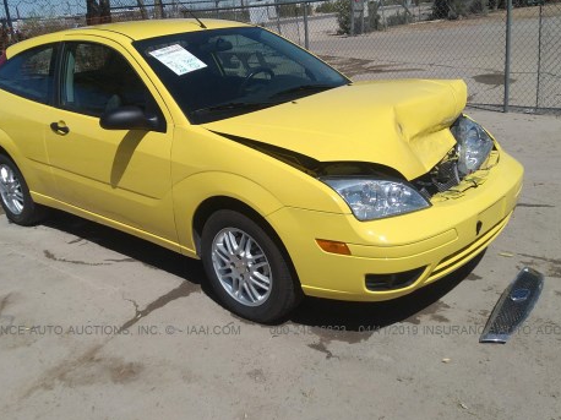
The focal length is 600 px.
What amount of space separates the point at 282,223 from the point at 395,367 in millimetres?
900

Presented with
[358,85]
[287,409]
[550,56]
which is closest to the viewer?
[287,409]

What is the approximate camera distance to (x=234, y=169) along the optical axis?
10.4 feet

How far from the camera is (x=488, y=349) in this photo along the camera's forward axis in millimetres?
3112

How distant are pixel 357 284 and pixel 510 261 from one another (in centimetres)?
153

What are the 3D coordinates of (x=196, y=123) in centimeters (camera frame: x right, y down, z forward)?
(-49, -50, 346)

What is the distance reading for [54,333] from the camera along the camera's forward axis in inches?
140

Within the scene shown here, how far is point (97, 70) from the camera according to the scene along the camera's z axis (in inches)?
163

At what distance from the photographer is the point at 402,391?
2.86 metres

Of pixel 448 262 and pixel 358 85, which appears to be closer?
pixel 448 262

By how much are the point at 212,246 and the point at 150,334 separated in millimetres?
614

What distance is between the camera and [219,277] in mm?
3550

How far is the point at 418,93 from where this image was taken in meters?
3.70

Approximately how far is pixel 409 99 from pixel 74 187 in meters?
2.44

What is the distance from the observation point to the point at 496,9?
27.4 meters

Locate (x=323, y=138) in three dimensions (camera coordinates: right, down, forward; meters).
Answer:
(0.22, -0.37, 3.09)

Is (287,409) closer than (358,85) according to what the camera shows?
Yes

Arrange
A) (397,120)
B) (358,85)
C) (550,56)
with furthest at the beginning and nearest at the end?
(550,56) → (358,85) → (397,120)

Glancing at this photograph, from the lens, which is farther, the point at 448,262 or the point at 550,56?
the point at 550,56

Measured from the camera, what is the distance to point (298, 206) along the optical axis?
9.70 ft

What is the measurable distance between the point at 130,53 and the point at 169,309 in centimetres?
165

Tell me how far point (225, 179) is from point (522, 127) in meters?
5.21

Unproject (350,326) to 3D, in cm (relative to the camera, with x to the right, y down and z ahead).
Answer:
(39, 65, 342)
